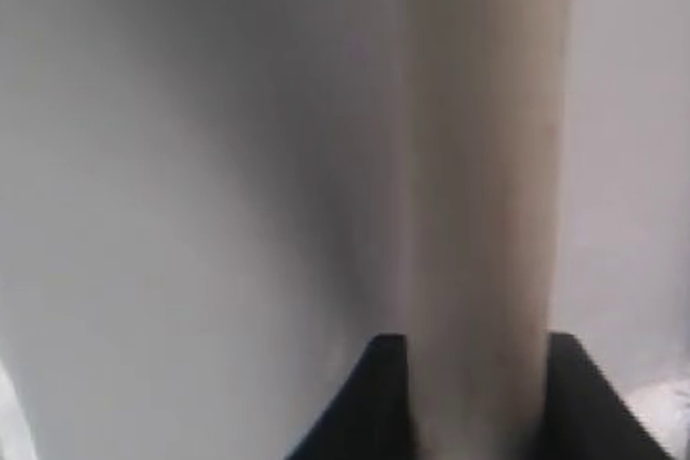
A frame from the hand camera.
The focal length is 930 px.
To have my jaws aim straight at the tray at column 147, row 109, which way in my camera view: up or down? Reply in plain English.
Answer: Up from the camera's view.
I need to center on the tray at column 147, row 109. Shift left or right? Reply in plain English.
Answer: Hmm, left.
